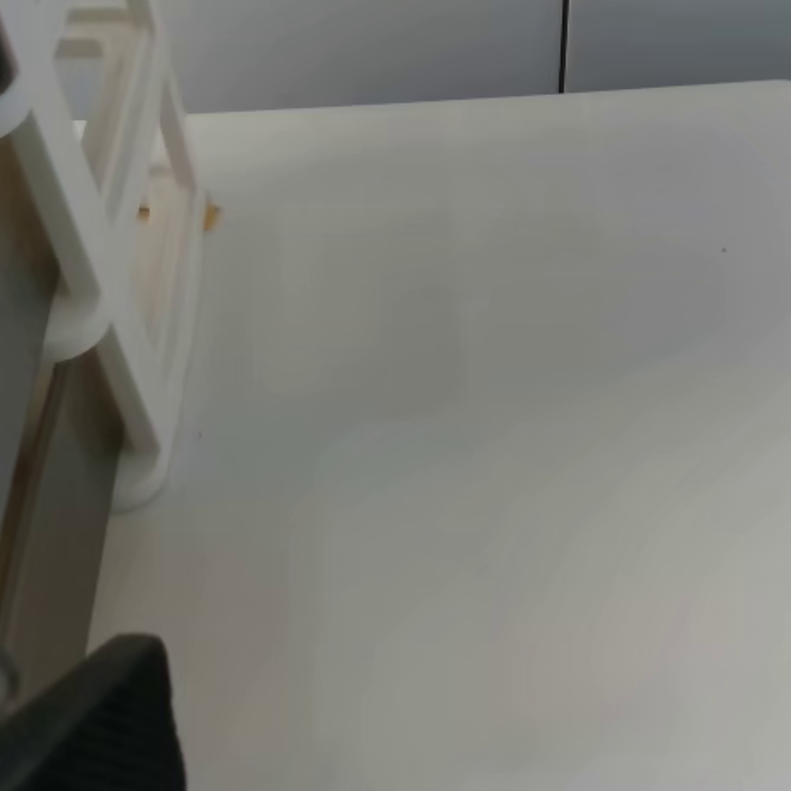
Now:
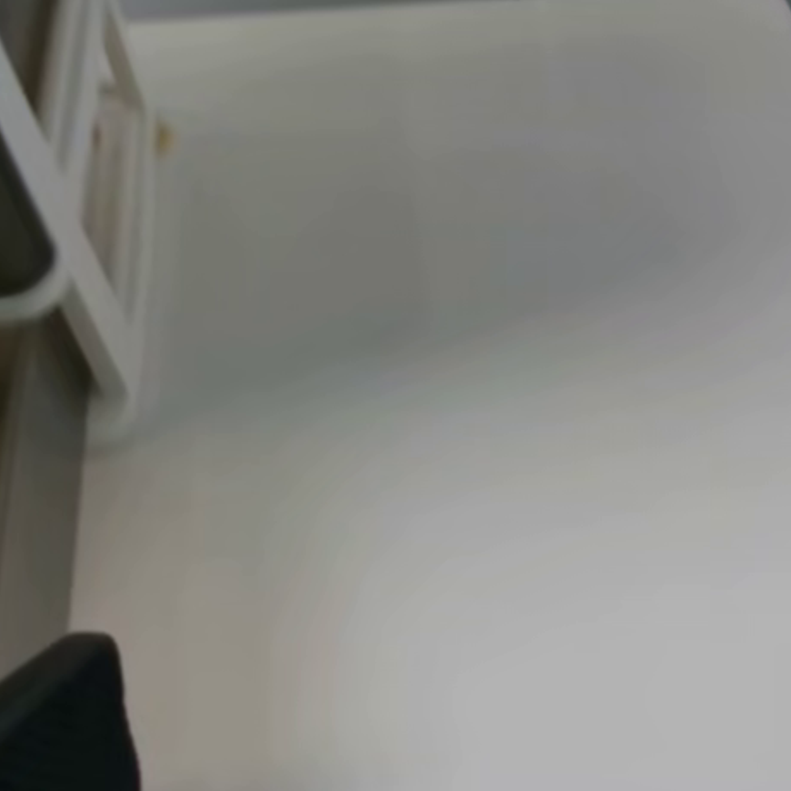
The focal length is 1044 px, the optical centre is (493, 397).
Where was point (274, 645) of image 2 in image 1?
[299, 714]
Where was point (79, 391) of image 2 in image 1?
[112, 447]
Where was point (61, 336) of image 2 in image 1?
[98, 388]
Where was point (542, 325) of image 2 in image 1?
[584, 395]
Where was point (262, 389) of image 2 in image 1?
[298, 452]
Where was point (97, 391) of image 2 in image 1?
[128, 446]
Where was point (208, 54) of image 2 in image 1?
[260, 138]
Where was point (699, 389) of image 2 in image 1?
[747, 460]
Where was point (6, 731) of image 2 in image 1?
on the gripper
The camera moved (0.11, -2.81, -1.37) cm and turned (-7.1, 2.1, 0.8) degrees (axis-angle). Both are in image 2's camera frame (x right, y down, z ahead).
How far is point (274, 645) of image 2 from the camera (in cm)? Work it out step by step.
In image 1: (299, 714)
Lens distortion: small
With the camera's turn undone = (299, 714) rotated by (7.1, -2.1, -0.8) degrees = (269, 582)
Parallax in y = 582 - 645 = -63 px
Pixels from centre = 582 - 397 = 185 px
Depth = (focal length · move down - pixels from centre · move ahead) / parallax = (1044 · (-2.81) - 185 · (-1.37)) / (-63) = (-2933.64 - (-253.45)) / (-63) = -2680.19 / (-63) = 42.5 cm
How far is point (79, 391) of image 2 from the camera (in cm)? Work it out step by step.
In image 1: (112, 447)
Lens distortion: small
With the camera's turn undone = (112, 447) rotated by (7.1, -2.1, -0.8) degrees = (67, 323)
Parallax in y = 323 - 391 = -68 px
Pixels from centre = 323 - 397 = -74 px
Depth = (focal length · move down - pixels from centre · move ahead) / parallax = (1044 · (-2.81) - (-74) · (-1.37)) / (-68) = (-2933.64 - 101.38) / (-68) = -3035.02 / (-68) = 44.6 cm
